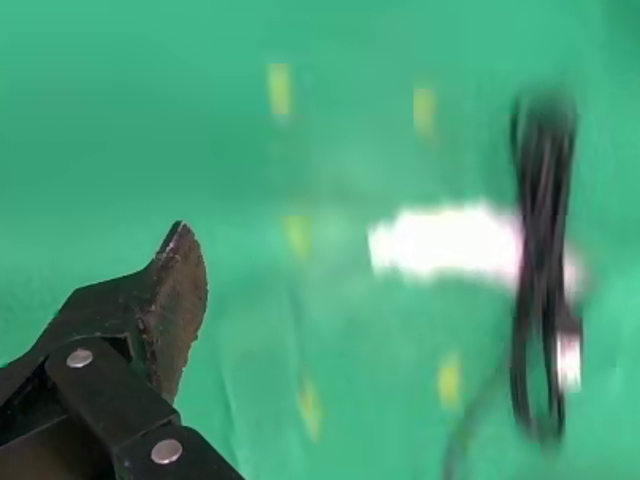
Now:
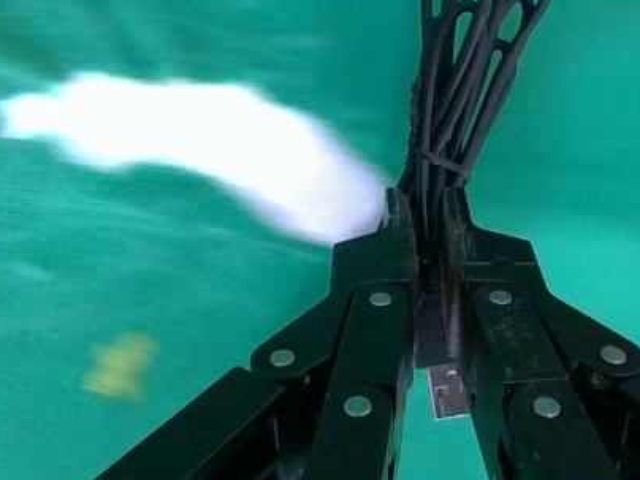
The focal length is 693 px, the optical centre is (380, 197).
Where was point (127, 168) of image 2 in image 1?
[444, 267]
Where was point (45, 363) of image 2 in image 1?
[421, 385]
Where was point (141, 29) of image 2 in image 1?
[438, 189]
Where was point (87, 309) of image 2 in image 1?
[438, 351]
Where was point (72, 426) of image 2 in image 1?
[441, 422]
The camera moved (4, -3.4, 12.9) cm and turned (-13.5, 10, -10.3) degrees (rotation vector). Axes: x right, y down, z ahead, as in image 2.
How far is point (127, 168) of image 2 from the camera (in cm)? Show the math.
Match in image 1: (444, 267)
Lens distortion: small
With the camera's turn undone = (444, 267) rotated by (13.5, -10, 10.3) degrees = (324, 103)
Parallax in x = 324 − 127 = 197 px
Pixels from centre = 324 − 380 = -56 px
Depth = (focal length × move right − pixels from centre × move ahead) / parallax = (693 × 4 − (-56) × 12.9) / 197 = (2772 − (-722.4)) / 197 = 3494.4 / 197 = 17.7 cm
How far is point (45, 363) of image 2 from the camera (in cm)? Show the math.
Match in image 1: (421, 385)
Lens distortion: small
With the camera's turn undone = (421, 385) rotated by (13.5, -10, 10.3) degrees = (281, 212)
Parallax in x = 281 − 45 = 236 px
Pixels from centre = 281 − 380 = -99 px
Depth = (focal length × move right − pixels from centre × move ahead) / parallax = (693 × 4 − (-99) × 12.9) / 236 = (2772 − (-1277.1)) / 236 = 4049.1 / 236 = 17.2 cm
